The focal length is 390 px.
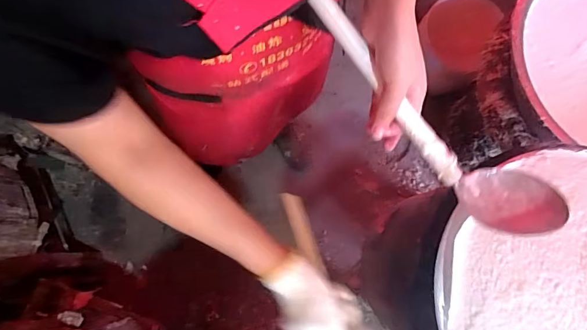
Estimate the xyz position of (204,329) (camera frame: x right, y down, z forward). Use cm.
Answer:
(-27.8, 51.2, 124.4)

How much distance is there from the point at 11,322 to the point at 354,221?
3.073ft

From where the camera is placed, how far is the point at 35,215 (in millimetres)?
1000

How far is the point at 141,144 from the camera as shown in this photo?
1.196 ft

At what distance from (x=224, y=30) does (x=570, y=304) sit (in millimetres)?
499

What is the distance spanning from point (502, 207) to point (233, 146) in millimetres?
496

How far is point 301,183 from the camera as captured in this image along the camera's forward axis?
1.367 m

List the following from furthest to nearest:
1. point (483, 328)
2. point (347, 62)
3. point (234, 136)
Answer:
point (347, 62) > point (234, 136) > point (483, 328)

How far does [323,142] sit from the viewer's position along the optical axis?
1405mm

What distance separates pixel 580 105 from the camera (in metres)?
0.739

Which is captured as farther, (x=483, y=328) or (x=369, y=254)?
(x=369, y=254)

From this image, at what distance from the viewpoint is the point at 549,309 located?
1.527ft

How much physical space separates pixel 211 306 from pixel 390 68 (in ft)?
3.685

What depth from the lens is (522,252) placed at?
0.480 m

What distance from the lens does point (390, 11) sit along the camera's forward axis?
341mm

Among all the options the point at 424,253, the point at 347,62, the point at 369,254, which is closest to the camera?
the point at 424,253

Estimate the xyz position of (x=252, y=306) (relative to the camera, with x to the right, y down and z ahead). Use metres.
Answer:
(-0.129, 0.446, 1.257)

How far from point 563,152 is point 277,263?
403 millimetres

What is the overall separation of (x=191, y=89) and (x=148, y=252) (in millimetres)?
955

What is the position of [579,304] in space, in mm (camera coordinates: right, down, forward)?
(343, 166, 467)

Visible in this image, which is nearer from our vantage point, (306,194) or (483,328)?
(483,328)

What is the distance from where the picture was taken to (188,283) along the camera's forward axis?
51.40 inches

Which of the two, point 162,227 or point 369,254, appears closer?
point 369,254
